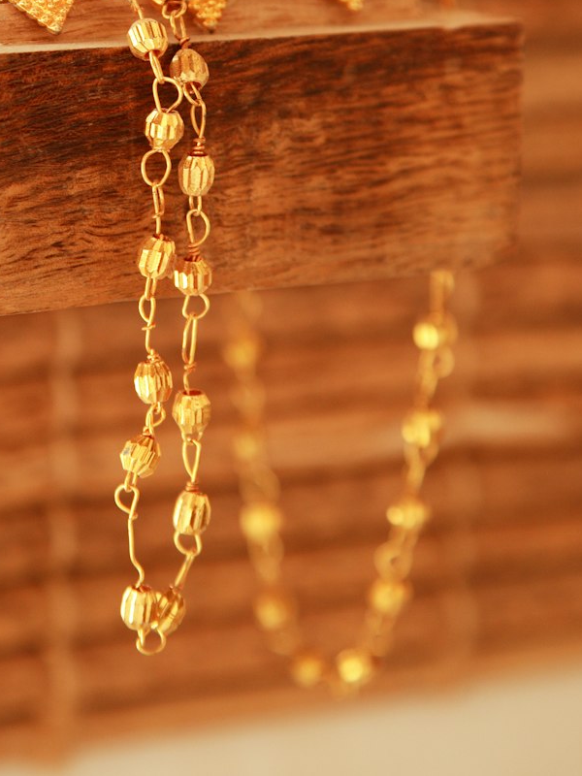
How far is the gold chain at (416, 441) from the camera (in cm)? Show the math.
Edge pixels: (254, 294), (276, 654)
Physical size ≈ 7.6 cm
Size in the image = sqrt((276 - 254)^2 + (654 - 294)^2) = 361 px
Focal length ≈ 4760 px
Depth = focal length * physical size / size in the image = 4760 * 7.6 / 361 = 100.2 cm
